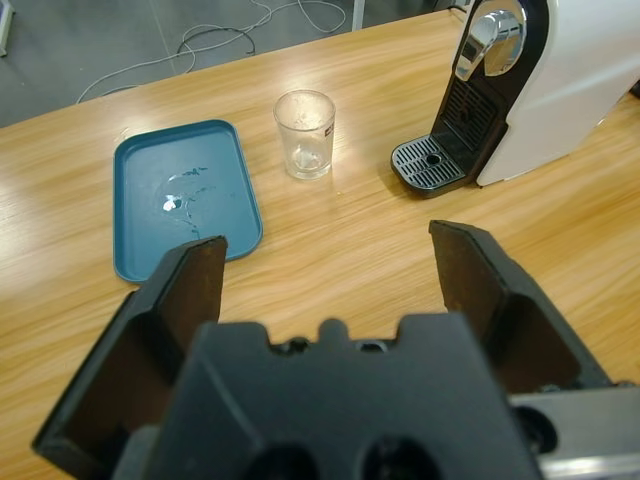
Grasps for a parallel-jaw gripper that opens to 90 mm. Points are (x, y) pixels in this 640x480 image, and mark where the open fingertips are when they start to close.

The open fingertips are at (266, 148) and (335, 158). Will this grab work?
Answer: No

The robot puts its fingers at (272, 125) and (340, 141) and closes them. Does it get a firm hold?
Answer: Yes

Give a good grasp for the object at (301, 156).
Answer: [[270, 134], [341, 130]]

